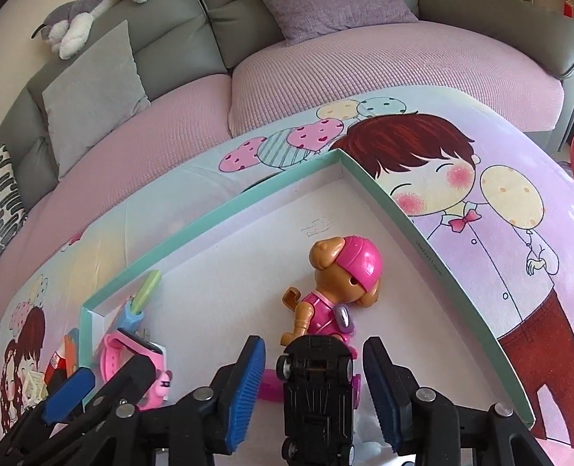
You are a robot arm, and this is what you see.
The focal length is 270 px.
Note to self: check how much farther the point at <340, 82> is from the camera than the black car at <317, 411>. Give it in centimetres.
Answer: The additional distance from the camera to the point at <340, 82>, beyond the black car at <317, 411>, is 27 centimeters.
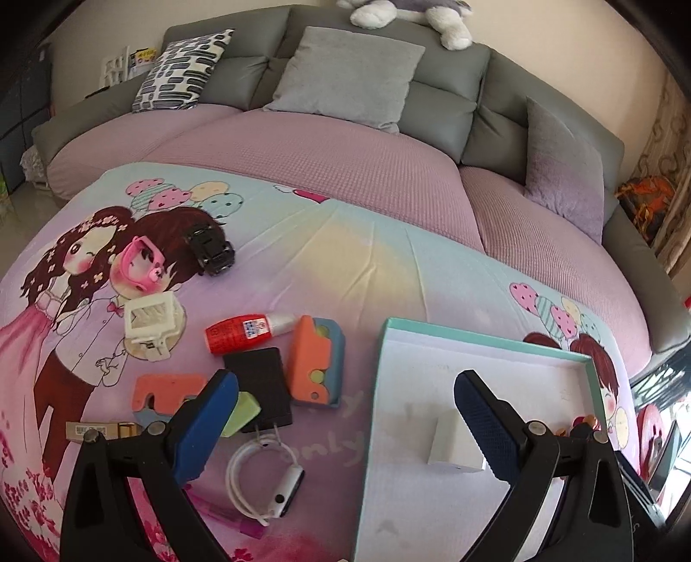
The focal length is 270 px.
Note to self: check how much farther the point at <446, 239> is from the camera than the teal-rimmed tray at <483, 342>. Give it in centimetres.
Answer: The additional distance from the camera to the point at <446, 239>, beyond the teal-rimmed tray at <483, 342>, is 14 centimeters.
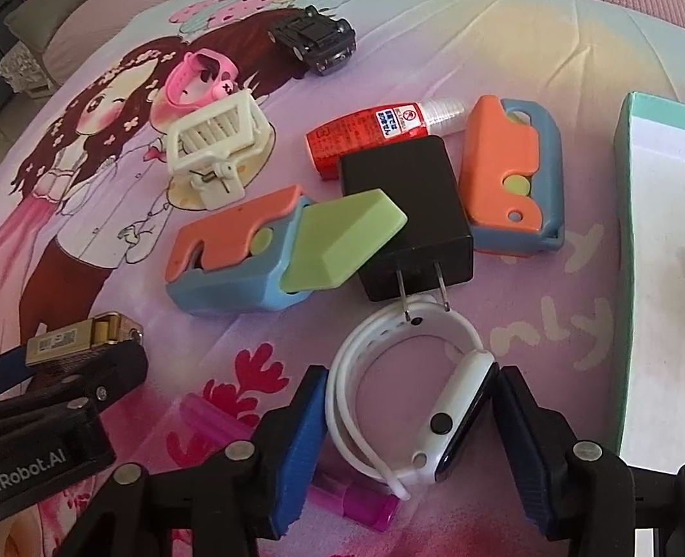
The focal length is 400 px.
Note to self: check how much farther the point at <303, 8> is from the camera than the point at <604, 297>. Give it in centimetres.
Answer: The additional distance from the camera to the point at <303, 8>, beyond the point at <604, 297>, is 14 centimeters.
